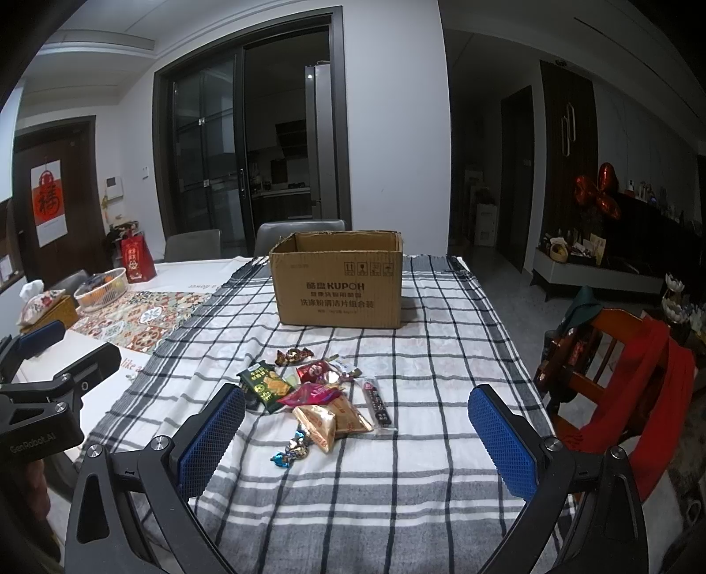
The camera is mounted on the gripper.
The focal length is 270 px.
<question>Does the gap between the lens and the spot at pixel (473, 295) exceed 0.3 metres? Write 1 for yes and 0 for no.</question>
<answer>1</answer>
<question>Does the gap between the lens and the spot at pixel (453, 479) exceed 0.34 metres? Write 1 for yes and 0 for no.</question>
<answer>0</answer>
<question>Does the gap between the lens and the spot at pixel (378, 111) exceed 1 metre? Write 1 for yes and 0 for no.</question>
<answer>1</answer>
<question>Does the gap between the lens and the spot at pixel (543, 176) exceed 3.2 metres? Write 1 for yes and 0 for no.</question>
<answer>0</answer>
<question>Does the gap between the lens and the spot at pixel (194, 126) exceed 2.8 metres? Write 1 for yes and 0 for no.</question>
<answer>0</answer>
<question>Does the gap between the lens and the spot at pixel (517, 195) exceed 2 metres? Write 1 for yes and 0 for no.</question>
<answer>1</answer>
